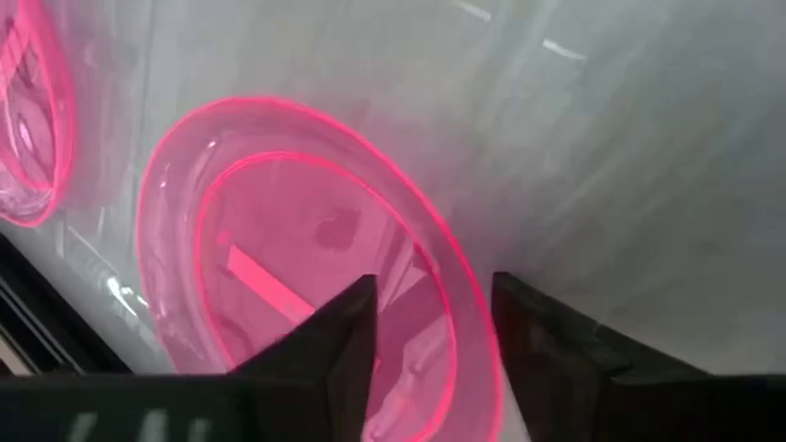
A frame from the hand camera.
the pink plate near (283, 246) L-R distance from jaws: left 2.1 inches
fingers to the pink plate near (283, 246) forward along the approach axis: 1.6 inches
